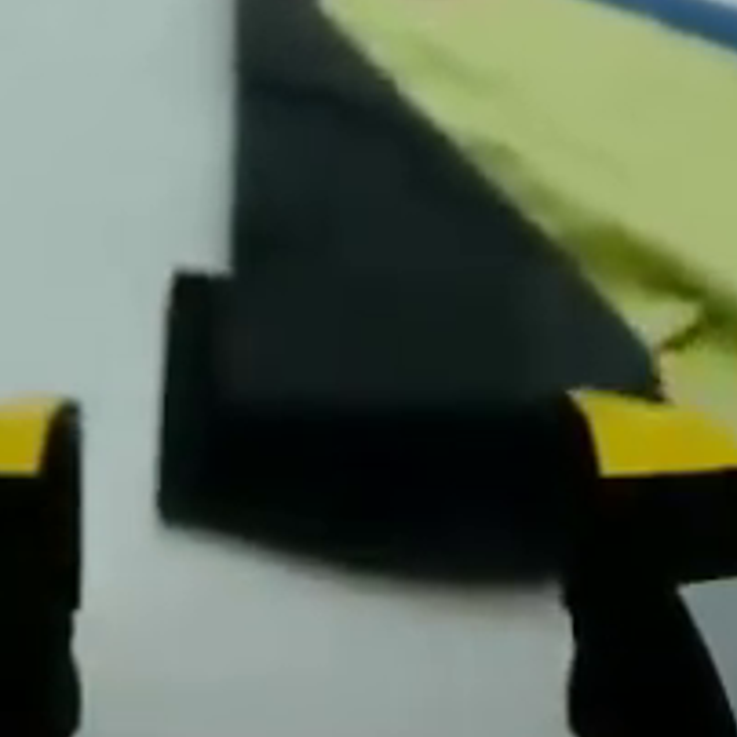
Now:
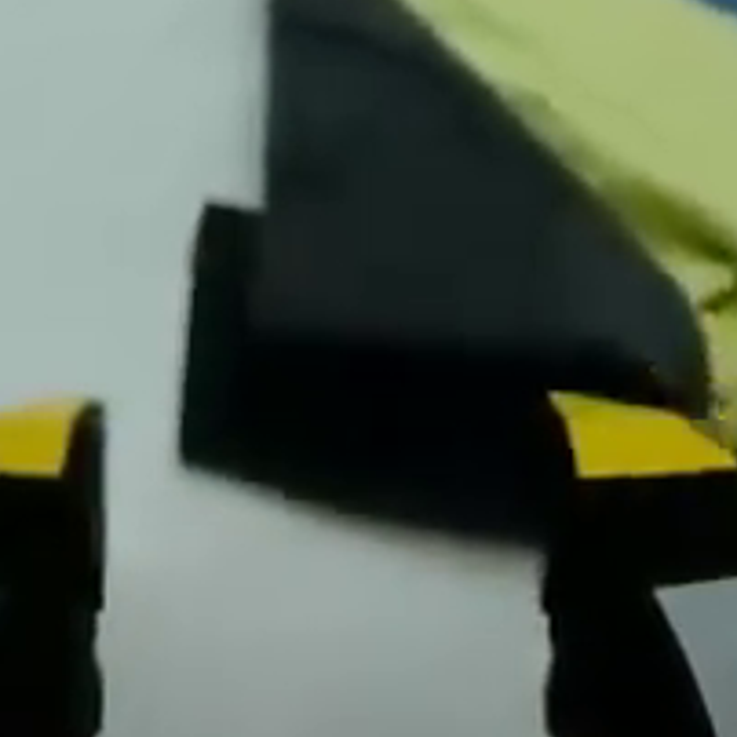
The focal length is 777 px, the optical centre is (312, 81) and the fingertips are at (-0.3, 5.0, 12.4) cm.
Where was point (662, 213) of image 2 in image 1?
[623, 254]
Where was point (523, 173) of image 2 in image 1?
[483, 224]
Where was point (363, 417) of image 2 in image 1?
[331, 476]
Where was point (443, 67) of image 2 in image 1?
[404, 120]
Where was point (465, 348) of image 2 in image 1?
[431, 405]
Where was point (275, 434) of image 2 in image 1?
[250, 494]
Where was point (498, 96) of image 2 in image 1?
[456, 146]
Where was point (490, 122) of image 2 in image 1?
[449, 173]
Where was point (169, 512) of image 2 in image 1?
[147, 564]
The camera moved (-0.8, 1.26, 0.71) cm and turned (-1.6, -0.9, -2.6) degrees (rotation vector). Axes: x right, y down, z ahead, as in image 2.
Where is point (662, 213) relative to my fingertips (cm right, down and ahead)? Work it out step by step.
In image 1: (623, 254)
Lens distortion: too large to triangulate
Depth ≈ 23.2 cm
Right of the camera ≈ 11.4 cm
Down from the camera ≈ 4.3 cm
Offset = (right, down, depth) - fingertips = (11.4, 4.3, 23.2) - (-0.3, 5.0, 12.4) = (11.7, -0.7, 10.8) cm
Between the fingers? no
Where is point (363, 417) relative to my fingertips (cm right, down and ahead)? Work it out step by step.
In image 1: (331, 476)
Lens distortion: too large to triangulate
Depth ≈ 14.9 cm
Right of the camera ≈ 1.0 cm
Down from the camera ≈ 6.9 cm
Offset = (right, down, depth) - fingertips = (1.0, 6.9, 14.9) - (-0.3, 5.0, 12.4) = (1.3, 1.9, 2.5) cm
Between the fingers? no
